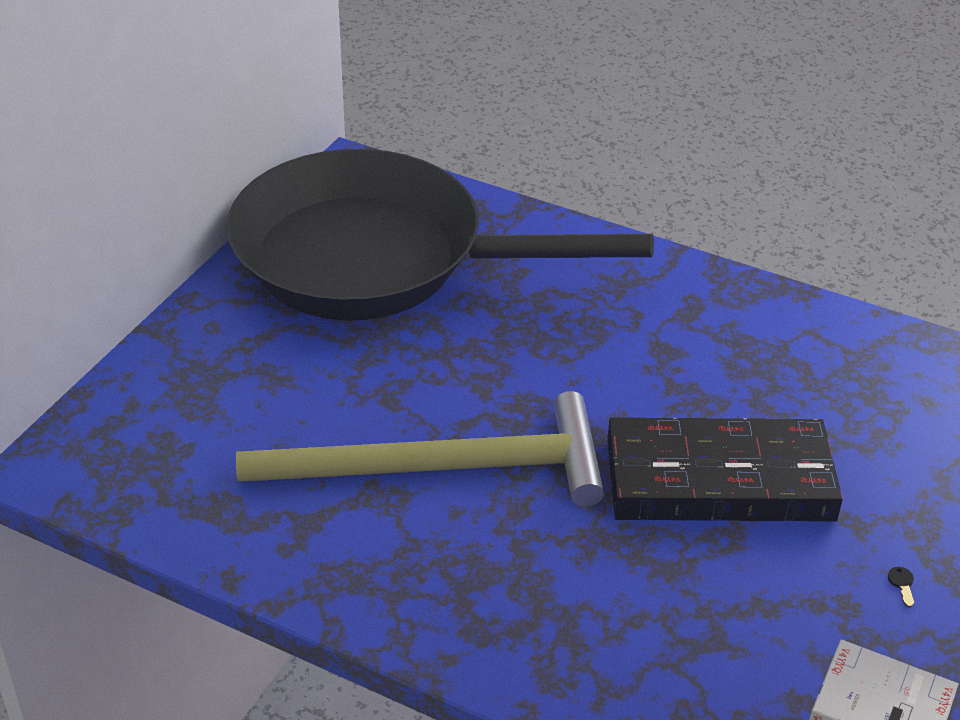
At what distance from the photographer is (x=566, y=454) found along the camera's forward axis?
4.203ft

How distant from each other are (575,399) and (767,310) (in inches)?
9.65

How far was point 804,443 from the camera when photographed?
128.4 centimetres

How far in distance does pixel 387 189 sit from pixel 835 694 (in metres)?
0.779

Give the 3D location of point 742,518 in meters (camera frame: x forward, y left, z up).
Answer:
(1.252, -0.212, -0.128)

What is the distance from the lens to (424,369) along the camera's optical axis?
4.546ft

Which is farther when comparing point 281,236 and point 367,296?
point 281,236

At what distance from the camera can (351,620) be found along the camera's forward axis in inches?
46.15

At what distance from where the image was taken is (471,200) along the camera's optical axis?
1502mm

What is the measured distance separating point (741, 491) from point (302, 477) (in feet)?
1.171

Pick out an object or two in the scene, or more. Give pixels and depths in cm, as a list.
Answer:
- key (902, 583): 120.5 cm
- pan (377, 233): 152.8 cm

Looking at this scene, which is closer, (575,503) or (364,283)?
(575,503)

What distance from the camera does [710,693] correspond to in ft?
3.700

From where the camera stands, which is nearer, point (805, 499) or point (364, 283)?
point (805, 499)

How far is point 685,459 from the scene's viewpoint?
1.267 m

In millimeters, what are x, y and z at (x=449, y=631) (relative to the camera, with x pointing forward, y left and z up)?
(1166, 23, -204)

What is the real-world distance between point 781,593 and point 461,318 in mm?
411

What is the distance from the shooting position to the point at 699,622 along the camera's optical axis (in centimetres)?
117.7
